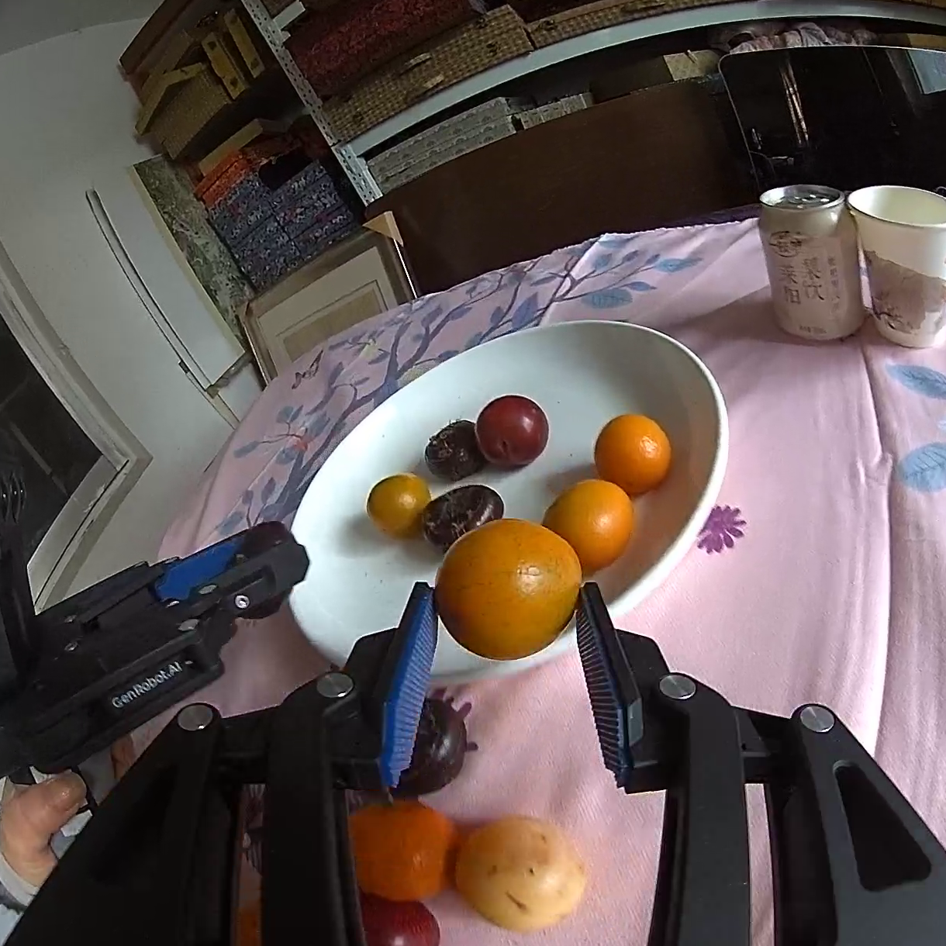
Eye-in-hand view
Operator: Estimate the orange at column 511, row 578's real width, not how big it looks in the image. Report lengths in inches.
Robot: 1.4
Operator: Which object, the orange at column 511, row 578 or the white plate at column 588, row 372, has more distance to the camera?
Robot: white plate
